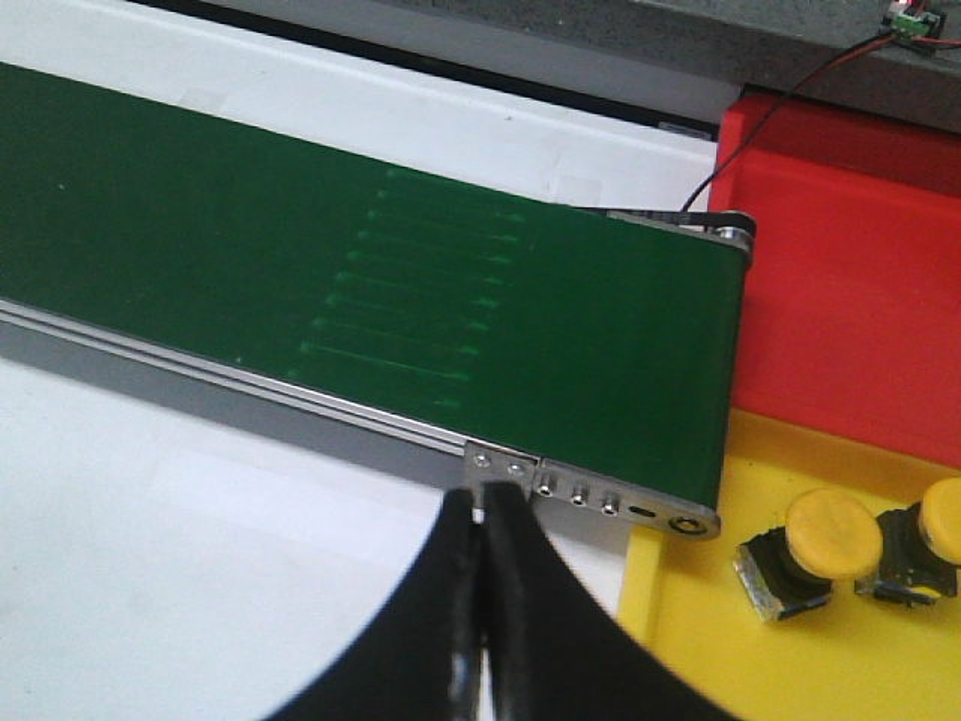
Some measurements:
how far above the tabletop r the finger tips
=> 250 mm
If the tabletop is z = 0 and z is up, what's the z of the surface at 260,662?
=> 0 mm
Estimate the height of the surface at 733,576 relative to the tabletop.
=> 0 mm
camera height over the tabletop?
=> 365 mm
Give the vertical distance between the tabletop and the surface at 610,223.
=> 70 mm
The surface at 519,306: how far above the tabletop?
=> 69 mm
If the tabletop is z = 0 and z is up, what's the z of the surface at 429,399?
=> 69 mm
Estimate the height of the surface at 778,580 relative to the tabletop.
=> 32 mm
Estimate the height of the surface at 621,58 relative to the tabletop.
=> 45 mm
